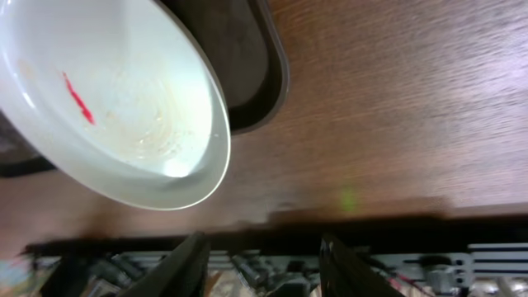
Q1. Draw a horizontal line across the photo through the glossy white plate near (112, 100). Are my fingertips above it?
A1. No.

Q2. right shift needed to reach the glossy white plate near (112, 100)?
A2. No.

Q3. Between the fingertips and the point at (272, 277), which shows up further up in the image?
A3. The fingertips are further up in the image.

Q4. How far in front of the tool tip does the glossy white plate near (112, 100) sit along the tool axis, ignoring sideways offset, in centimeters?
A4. 12.7 cm ahead.

